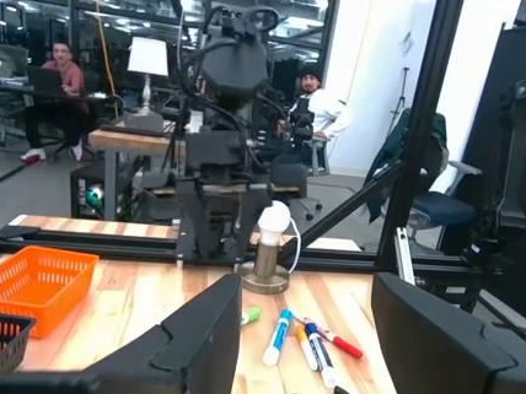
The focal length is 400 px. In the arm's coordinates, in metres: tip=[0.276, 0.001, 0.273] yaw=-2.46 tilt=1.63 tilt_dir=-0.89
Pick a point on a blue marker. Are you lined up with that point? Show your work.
Blue marker: at (269, 357)
Where the gripper would land if lowered vertically: below the image
Gap right in the image ≈ 0.006 m
Gap up in the image ≈ 0.341 m
Image right, in the arm's axes = (cos(yaw), sin(yaw)) = (cos(-2.46), sin(-2.46)) = (-0.777, -0.630)
Image up, in the arm's axes = (-sin(yaw), cos(yaw)) = (0.630, -0.777)
Move = gap right · image right + gap up · image up = 0.006 · (-0.777, -0.630) + 0.341 · (0.630, -0.777) = (0.210, -0.269) m
New position = tip + move = (0.276, 0.001) + (0.210, -0.269) = (0.486, -0.268) m
Length of the move = √(0.210² + (-0.269)²) = 0.341 m
Lined up (within 0.02 m)? 0.341 ≥ 0.02, so no
